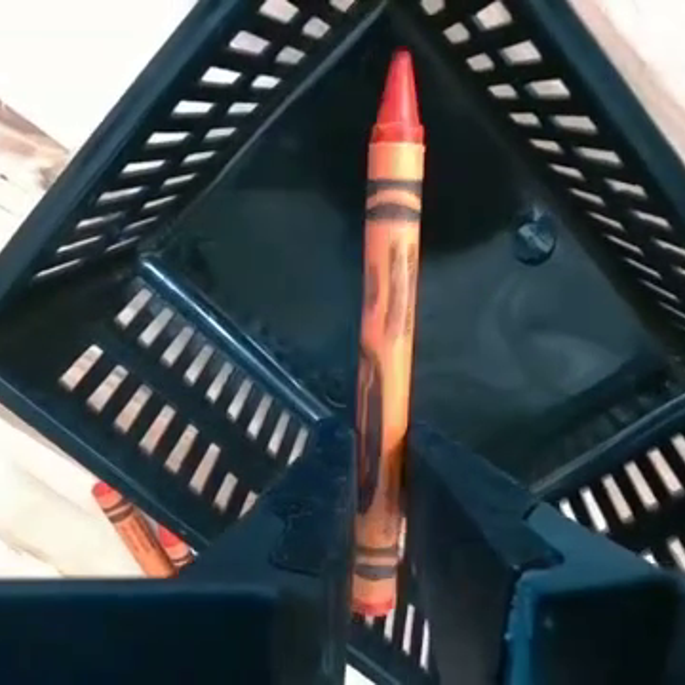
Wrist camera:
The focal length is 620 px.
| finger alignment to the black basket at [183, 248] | 5 centimeters left and 2 centimeters up |
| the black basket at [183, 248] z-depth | 15 centimeters |
